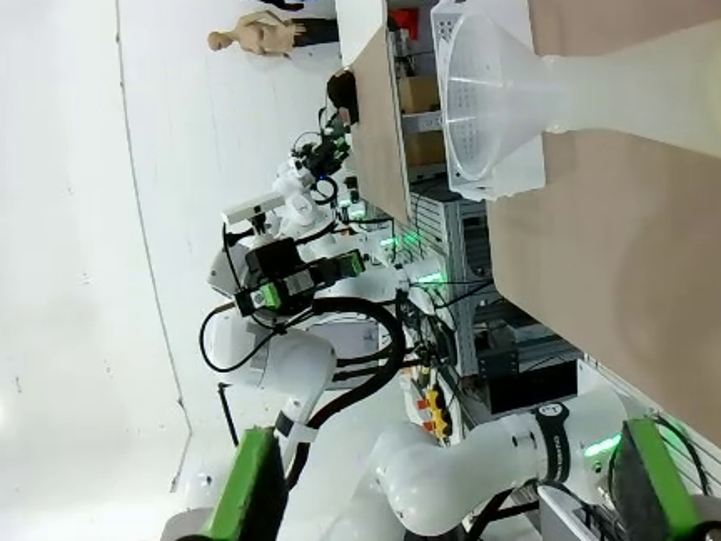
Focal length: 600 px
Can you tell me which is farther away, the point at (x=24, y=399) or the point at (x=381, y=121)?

the point at (x=24, y=399)

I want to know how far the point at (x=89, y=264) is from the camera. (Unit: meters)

approx. 3.97 m

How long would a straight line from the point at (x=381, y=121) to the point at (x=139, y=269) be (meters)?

approx. 2.74 m

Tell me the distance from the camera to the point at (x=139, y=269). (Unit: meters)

approx. 4.06 m

